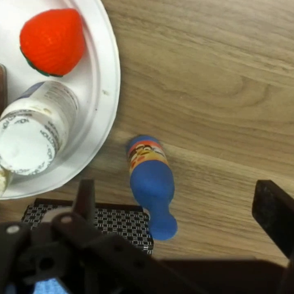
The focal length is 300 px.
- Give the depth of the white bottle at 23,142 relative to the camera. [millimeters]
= 172
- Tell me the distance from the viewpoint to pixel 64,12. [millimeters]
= 199
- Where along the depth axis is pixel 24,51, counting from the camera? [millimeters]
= 192
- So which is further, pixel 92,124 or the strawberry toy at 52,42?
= pixel 92,124
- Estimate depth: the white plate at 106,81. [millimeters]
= 230
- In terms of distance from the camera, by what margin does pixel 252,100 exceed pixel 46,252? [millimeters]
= 163
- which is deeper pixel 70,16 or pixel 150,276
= pixel 70,16
